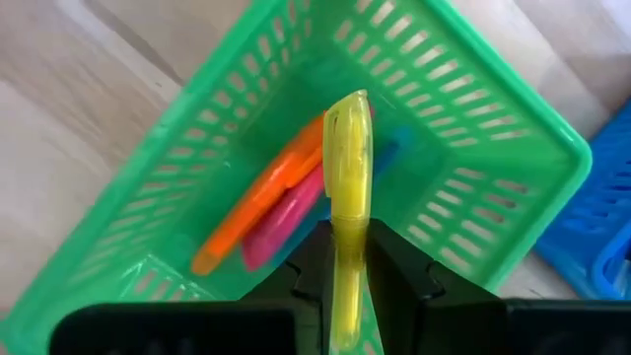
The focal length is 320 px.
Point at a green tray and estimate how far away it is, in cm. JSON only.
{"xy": [480, 181], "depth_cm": 13.7}
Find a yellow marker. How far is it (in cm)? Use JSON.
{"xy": [347, 146], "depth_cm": 9.4}
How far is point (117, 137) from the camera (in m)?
0.136
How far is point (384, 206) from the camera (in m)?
0.155
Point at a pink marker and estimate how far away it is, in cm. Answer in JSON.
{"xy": [263, 241], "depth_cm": 13.8}
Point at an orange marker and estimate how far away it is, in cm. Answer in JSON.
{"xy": [299, 158], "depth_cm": 13.3}
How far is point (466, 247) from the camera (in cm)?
12.2
